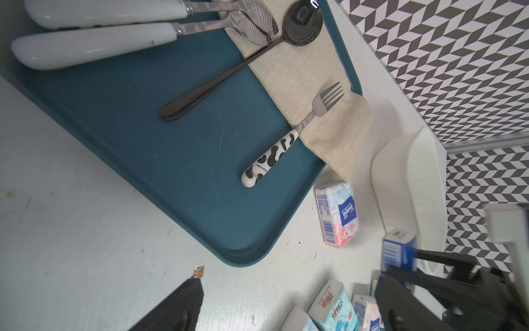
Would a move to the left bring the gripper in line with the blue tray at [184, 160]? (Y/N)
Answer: Y.
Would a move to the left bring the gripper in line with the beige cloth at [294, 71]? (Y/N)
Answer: N.
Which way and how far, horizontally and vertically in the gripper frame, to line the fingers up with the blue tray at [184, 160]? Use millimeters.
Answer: Move the gripper 77 mm left and 28 mm up.
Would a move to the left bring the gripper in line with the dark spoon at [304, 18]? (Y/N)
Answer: N.
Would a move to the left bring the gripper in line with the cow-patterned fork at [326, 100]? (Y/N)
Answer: N.
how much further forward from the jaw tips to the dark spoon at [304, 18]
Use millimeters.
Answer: Around 199 mm to go.
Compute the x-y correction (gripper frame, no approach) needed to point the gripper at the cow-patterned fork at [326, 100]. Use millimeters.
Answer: Move 66 mm right and 59 mm up.
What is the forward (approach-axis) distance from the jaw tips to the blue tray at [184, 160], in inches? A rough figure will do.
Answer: About 3 in, forward only.
